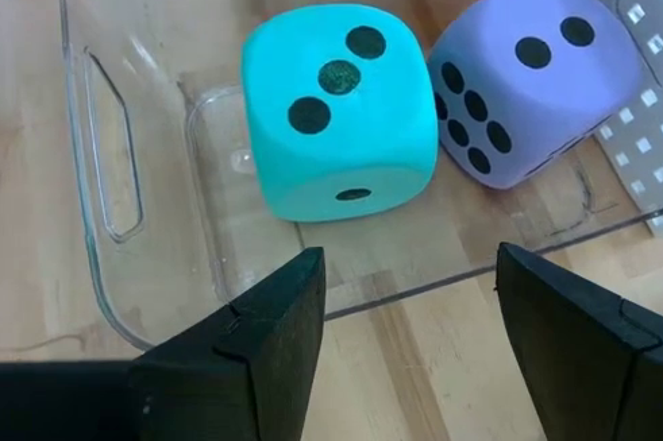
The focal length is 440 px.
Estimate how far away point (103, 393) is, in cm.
3.6
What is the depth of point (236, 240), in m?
0.242
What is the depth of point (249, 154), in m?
0.259
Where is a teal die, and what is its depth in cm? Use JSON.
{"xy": [340, 109], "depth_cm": 18.1}
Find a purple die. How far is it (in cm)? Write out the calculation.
Pixel: (529, 77)
Edge pixels: (472, 6), (576, 140)
Size in the image = sqrt((576 - 472)**2 + (140 - 6)**2) = 170 px
True size ~ 7.9 cm
Depth = focal length * true size / size in the image = 440 * 7.9 / 170 = 20.4 cm
